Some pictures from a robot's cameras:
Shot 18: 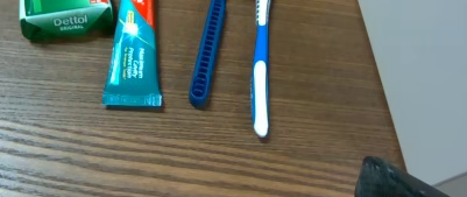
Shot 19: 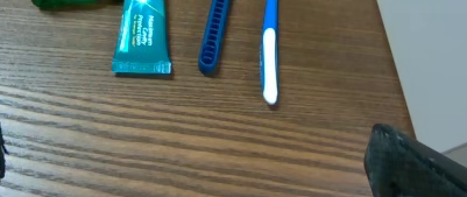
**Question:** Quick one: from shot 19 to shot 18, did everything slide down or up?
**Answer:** down

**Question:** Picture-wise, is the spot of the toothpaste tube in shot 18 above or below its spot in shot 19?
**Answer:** below

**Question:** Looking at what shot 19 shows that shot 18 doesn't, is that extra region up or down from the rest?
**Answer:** down

